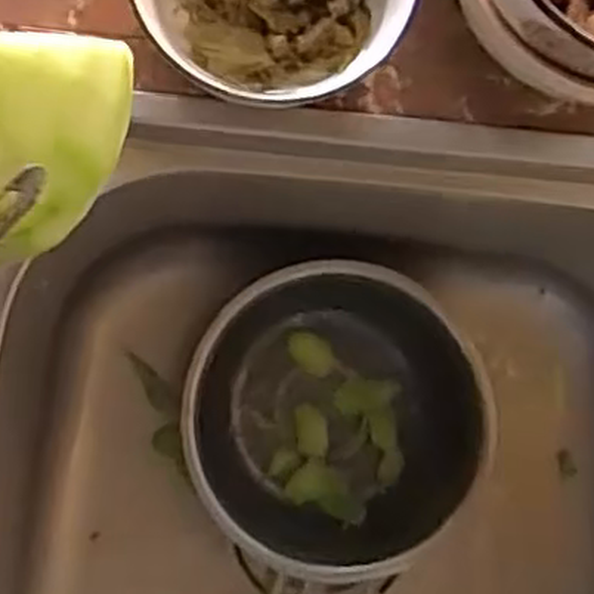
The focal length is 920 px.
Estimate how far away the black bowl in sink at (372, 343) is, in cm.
56.2
